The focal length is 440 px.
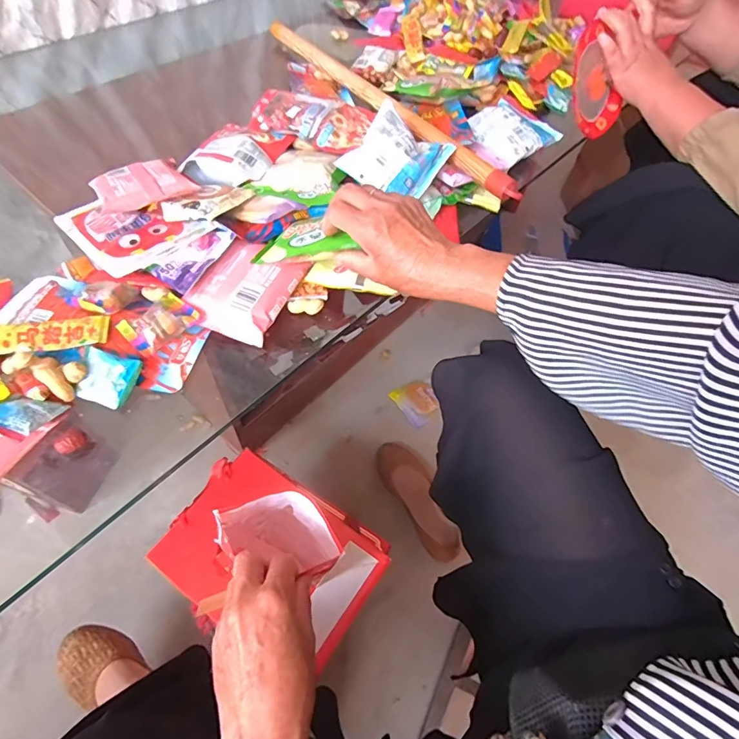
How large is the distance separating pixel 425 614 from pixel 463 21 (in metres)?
1.05

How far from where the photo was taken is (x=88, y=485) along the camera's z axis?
795mm

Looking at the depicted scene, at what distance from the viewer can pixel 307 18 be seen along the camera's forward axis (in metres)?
1.07

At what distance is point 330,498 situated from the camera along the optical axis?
0.85m

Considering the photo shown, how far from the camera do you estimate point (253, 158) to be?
561 mm

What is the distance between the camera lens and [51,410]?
1.235 ft

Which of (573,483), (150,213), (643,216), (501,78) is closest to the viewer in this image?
(573,483)

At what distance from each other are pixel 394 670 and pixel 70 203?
1091mm

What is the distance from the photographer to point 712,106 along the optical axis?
606mm

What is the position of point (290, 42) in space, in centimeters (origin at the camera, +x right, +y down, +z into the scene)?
(-14.0, -57.9, 78.0)

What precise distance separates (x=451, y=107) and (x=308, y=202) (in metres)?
0.35

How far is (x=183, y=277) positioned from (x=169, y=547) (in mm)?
354

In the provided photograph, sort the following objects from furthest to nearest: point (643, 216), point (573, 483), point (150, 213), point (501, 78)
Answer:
point (501, 78)
point (643, 216)
point (150, 213)
point (573, 483)

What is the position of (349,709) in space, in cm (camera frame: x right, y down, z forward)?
(-2.9, 50.9, 66.0)

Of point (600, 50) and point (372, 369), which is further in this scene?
point (372, 369)

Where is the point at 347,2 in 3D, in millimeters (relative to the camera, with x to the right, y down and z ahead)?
(-46, -775, 930)

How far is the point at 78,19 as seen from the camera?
76.2cm

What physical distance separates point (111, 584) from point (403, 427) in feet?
1.96

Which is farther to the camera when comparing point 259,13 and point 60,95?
point 259,13

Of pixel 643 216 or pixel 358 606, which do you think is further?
pixel 643 216

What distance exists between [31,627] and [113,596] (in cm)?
11.4

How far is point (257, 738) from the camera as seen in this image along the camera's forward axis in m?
0.27

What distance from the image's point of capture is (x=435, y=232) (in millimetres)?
396
